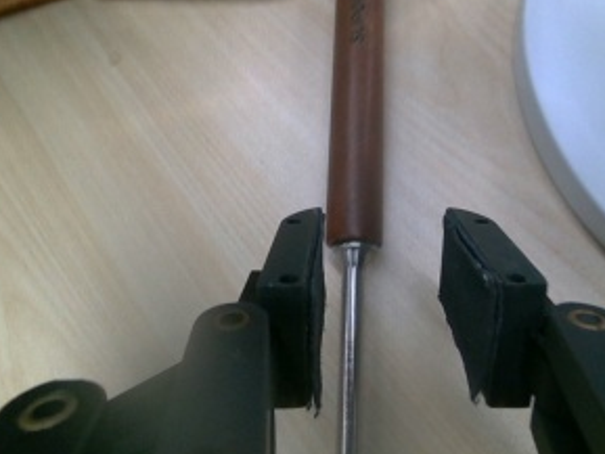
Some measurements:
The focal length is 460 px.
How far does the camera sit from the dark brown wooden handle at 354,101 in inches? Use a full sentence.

Looking through the camera, the dark brown wooden handle at 354,101 is about 5.7 in away.

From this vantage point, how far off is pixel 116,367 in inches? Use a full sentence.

Seen from the camera, pixel 116,367 lies at a depth of 6.0 in.

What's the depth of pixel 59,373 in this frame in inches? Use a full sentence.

Pixel 59,373 appears at a camera distance of 6.1 in.

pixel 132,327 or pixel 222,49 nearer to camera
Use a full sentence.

Of pixel 132,327 and pixel 222,49, the one in front from the camera's view is pixel 132,327.

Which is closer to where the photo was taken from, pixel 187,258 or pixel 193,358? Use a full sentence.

Out of pixel 187,258 and pixel 193,358, closest to the camera is pixel 193,358.

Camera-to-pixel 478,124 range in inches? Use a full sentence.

Pixel 478,124 has a depth from the camera of 5.8 in.

